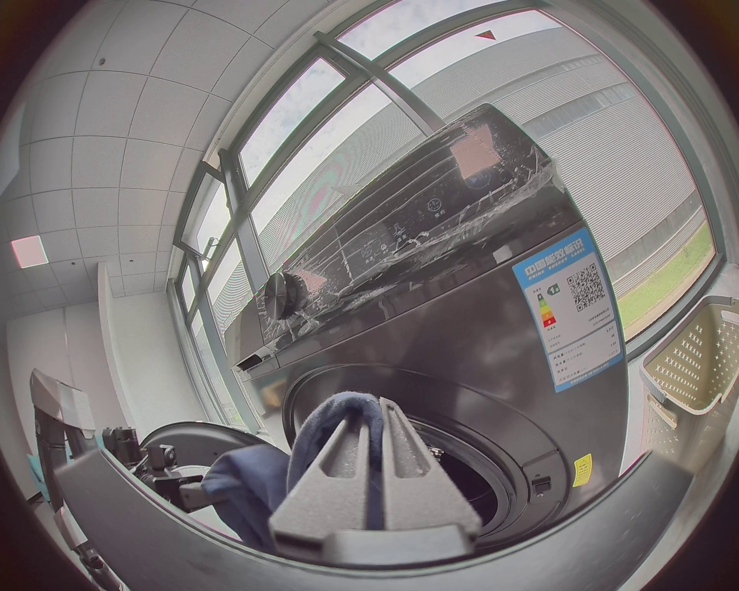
Checking: how far is pixel (295, 220) from my camera right now? Answer in a sentence. The camera is separated from pixel (295, 220) by 1.295 meters.
How much further from the camera does pixel (322, 343) appear to be than pixel (355, 317)? Answer in a sentence. Subtracting the depth of pixel (355, 317) from that of pixel (322, 343) gives 0.029 meters.
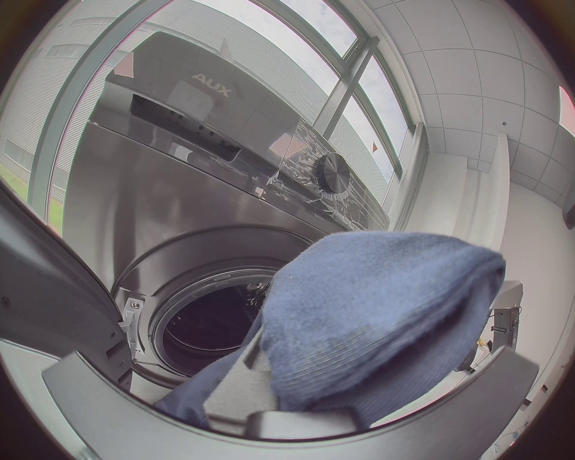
Checking: how far is pixel (250, 201) from my camera right now? Answer in a sentence. The camera is separated from pixel (250, 201) by 0.171 meters.
How much further from the camera does pixel (382, 150) appear to be than pixel (322, 128)? Answer in a sentence. Subtracting the depth of pixel (322, 128) from that of pixel (382, 150) gives 0.598 meters.
